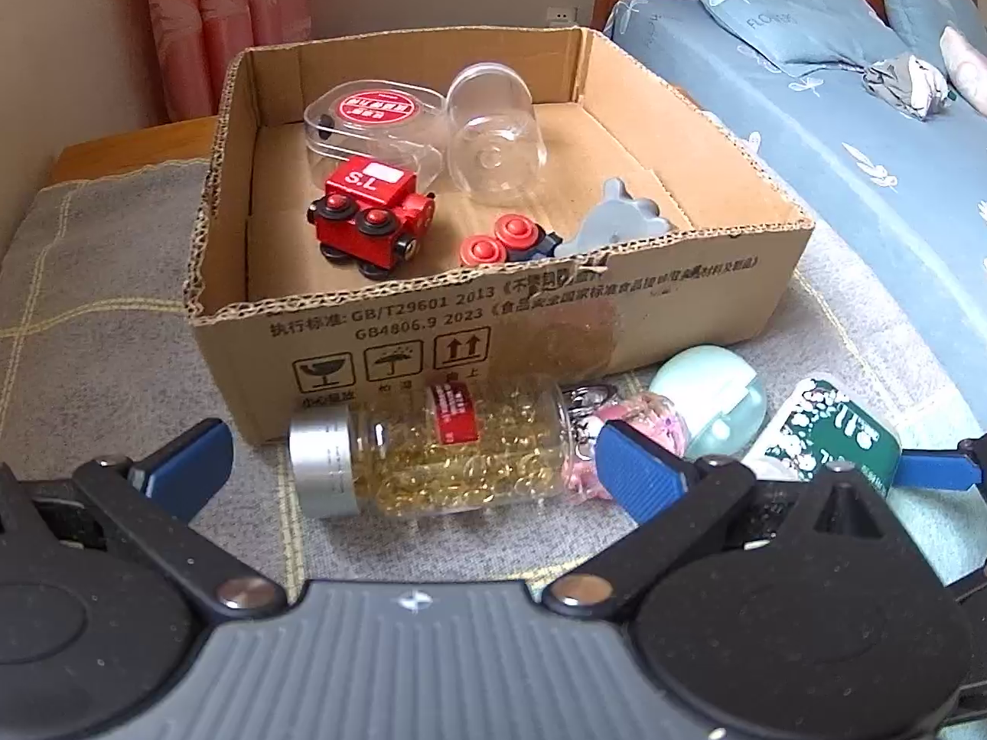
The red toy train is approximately 4.9 centimeters in width.
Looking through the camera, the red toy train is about 24.5 centimeters away.
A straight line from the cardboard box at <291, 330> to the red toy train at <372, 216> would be 8.7 centimeters long.
